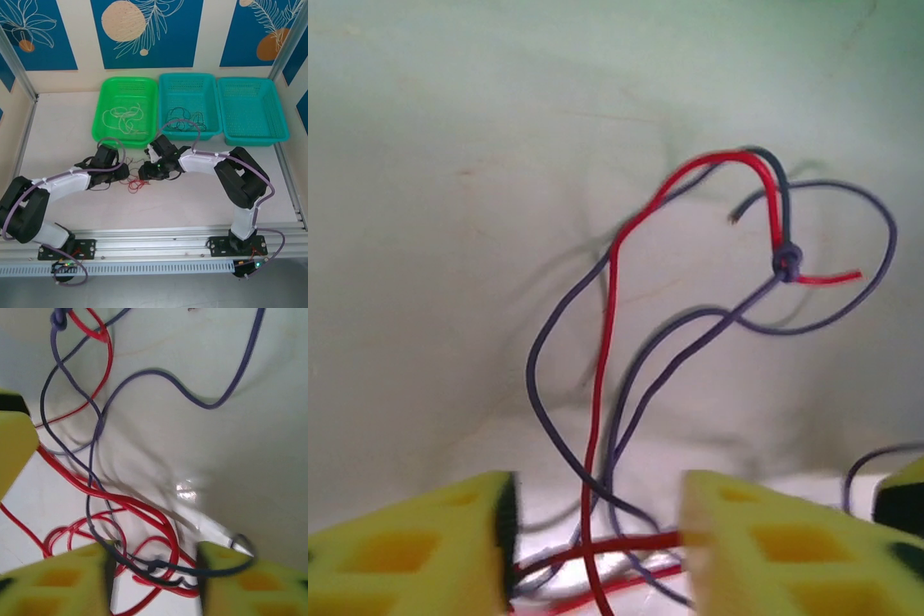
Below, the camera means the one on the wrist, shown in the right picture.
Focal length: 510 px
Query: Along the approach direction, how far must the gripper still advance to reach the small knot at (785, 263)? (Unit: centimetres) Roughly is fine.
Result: Roughly 7 cm
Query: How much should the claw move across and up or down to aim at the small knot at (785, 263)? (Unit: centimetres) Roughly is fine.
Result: 5 cm right / 2 cm up
